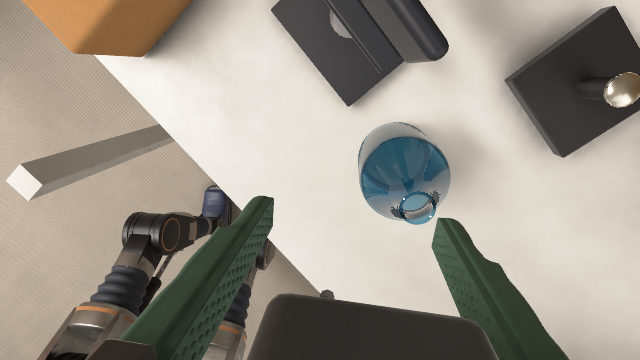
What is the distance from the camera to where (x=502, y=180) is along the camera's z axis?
45.2 centimetres

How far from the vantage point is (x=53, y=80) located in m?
1.237

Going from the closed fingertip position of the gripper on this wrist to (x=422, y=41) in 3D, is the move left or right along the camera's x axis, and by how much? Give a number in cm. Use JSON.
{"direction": "right", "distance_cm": 4.0}

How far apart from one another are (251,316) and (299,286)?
0.288m

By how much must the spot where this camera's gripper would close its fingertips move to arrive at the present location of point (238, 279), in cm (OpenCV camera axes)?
(-4.6, 1.4, -4.9)

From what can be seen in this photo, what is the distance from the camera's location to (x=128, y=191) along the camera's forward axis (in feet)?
4.458

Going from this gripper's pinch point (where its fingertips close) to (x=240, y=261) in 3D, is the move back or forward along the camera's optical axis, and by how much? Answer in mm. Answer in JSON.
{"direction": "back", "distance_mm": 47}

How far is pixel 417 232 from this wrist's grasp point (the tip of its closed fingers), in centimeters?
35.1

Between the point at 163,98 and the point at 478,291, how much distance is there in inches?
18.51

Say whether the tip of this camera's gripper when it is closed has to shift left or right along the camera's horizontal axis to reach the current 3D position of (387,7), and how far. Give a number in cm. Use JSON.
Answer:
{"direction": "right", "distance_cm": 2.2}

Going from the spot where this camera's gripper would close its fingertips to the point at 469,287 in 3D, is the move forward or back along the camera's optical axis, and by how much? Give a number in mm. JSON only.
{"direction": "back", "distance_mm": 54}

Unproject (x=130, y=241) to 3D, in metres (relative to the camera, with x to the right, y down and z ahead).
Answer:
(-0.475, 0.154, 0.824)

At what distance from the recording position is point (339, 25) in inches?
13.10

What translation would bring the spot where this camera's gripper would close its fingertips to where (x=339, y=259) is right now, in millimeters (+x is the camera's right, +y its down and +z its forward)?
(14, 104, 350)

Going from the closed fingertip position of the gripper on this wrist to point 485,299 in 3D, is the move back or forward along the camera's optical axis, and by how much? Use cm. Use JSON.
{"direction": "back", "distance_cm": 6.4}

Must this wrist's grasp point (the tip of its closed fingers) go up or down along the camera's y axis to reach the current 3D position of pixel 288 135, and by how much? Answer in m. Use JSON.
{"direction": "up", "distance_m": 0.083}

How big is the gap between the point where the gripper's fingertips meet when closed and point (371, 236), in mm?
343

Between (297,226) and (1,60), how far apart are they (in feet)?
4.800

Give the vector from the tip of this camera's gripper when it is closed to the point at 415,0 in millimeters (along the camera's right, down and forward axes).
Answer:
(34, -117, 9)

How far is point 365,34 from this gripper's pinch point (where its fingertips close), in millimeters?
220
